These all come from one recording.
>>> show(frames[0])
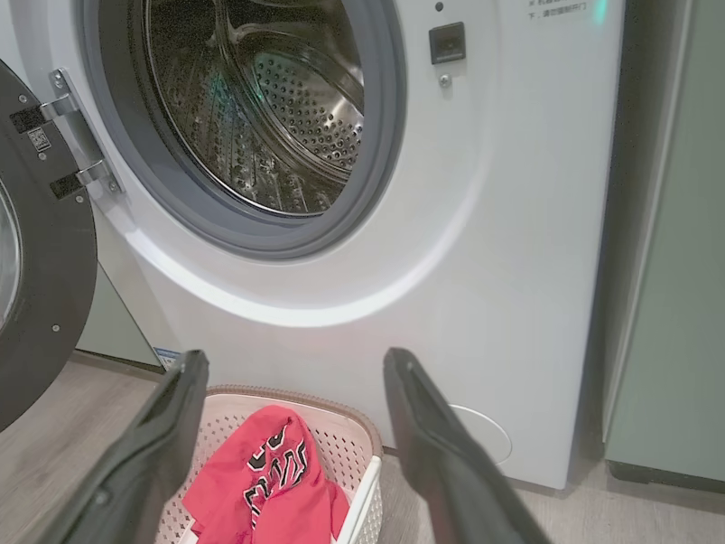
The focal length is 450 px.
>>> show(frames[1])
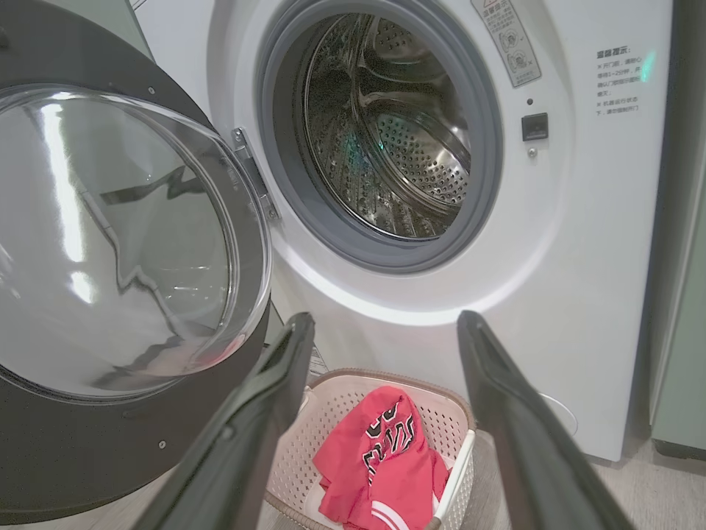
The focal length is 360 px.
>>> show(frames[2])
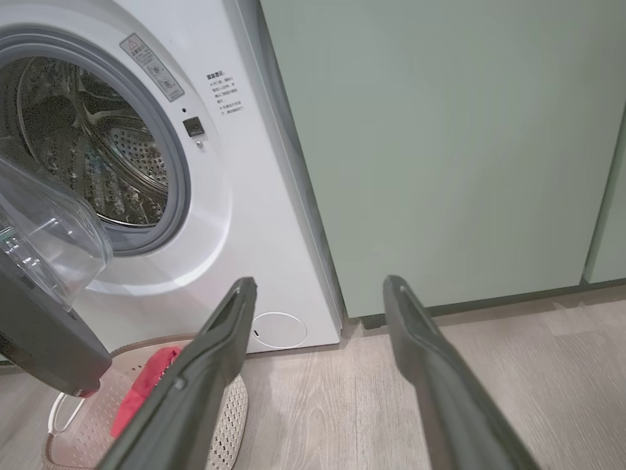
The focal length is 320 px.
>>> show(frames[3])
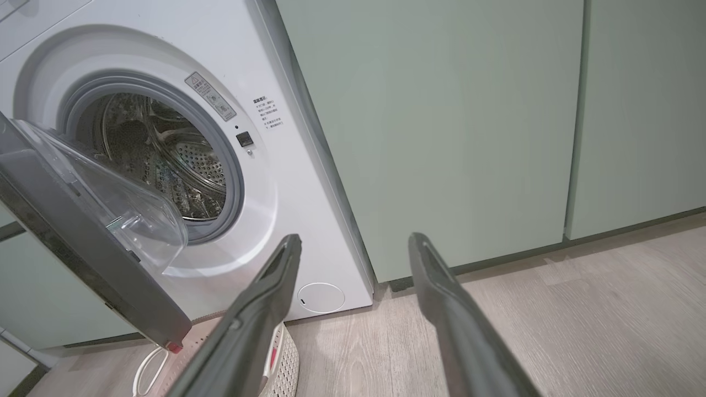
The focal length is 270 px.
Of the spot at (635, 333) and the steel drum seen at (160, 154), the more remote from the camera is the steel drum seen at (160, 154).
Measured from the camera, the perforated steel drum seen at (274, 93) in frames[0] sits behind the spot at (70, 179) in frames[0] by 32.7 centimetres.
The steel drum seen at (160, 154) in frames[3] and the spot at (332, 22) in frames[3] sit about 65.3 centimetres from each other.
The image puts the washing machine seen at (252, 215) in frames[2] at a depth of 49.3 centimetres.
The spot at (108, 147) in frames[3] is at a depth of 56.6 centimetres.
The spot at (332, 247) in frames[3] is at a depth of 57.3 centimetres.
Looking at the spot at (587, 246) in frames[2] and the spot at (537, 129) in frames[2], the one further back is the spot at (587, 246) in frames[2].
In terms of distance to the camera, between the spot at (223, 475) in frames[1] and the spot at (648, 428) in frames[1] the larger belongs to the spot at (648, 428) in frames[1].
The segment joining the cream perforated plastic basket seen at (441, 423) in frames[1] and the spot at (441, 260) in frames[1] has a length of 26.3 centimetres.
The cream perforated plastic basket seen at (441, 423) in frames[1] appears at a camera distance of 53.8 centimetres.
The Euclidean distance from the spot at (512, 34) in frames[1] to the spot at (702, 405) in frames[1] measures 44.3 centimetres.
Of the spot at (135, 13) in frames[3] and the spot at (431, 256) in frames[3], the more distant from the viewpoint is the spot at (135, 13) in frames[3].
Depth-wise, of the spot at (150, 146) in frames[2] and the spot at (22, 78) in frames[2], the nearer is the spot at (22, 78) in frames[2].
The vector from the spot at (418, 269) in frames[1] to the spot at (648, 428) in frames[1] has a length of 44.2 centimetres.
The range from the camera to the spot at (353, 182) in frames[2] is 47.0 centimetres.
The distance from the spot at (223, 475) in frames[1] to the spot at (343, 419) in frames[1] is 57.2 centimetres.
